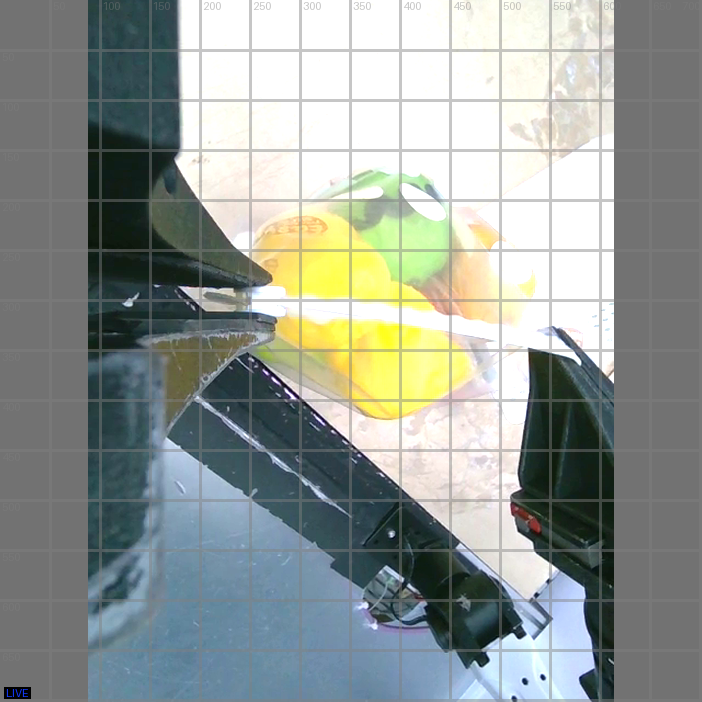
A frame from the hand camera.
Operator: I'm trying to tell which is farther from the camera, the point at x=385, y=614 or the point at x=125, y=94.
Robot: point at x=385, y=614
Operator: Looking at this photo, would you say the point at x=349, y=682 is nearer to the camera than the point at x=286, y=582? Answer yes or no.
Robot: no
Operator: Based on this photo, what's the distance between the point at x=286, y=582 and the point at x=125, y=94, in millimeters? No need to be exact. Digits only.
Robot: 596
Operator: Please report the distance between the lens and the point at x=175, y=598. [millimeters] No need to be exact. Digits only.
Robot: 503
